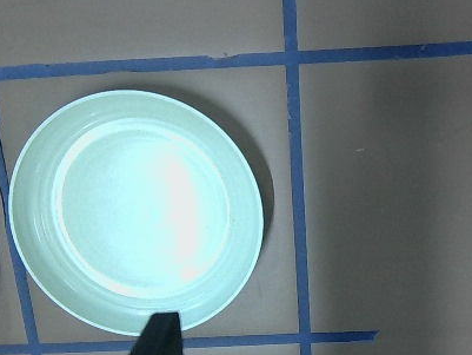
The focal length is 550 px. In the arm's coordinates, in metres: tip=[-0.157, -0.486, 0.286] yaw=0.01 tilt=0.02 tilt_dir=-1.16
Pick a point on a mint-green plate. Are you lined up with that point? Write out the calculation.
Mint-green plate: pixel (135, 206)
Spot straight below the gripper: (325, 162)
Error right in the image ≈ -0.153 m
Error up in the image ≈ -0.032 m
Image right, in the arm's axes = (cos(yaw), sin(yaw)) = (cos(0.01), sin(0.01)) = (1.000, 0.010)
Image up, in the arm's axes = (-sin(yaw), cos(yaw)) = (-0.010, 1.000)
Move = error right × image right + error up × image up = -0.153 × (1.000, 0.010) + (-0.032) × (-0.010, 1.000) = (-0.153, -0.034) m
Goal = tip + move = (-0.157, -0.486) + (-0.153, -0.034) = (-0.310, -0.520) m
Length of the move = √((-0.153)² + (-0.034)²) = 0.157 m
Lined up (within 0.02 m)? 0.157 ≥ 0.02, so no
